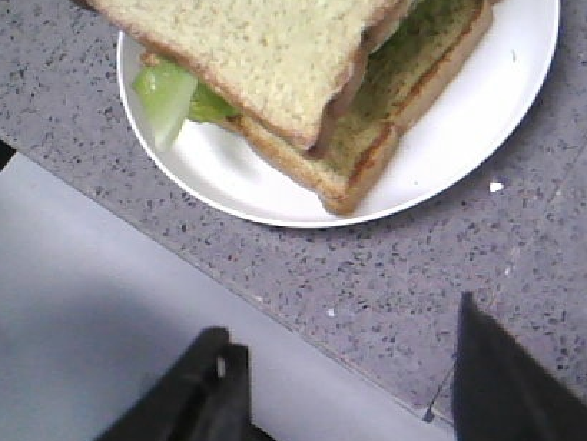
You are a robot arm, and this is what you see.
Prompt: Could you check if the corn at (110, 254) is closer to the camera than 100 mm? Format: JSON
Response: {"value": null}

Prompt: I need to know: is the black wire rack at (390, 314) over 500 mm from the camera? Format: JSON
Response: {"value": null}

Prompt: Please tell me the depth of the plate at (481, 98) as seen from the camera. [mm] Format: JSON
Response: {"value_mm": 273}

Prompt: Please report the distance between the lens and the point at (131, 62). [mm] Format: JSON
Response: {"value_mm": 305}

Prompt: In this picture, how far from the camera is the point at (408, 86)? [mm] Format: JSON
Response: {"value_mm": 264}

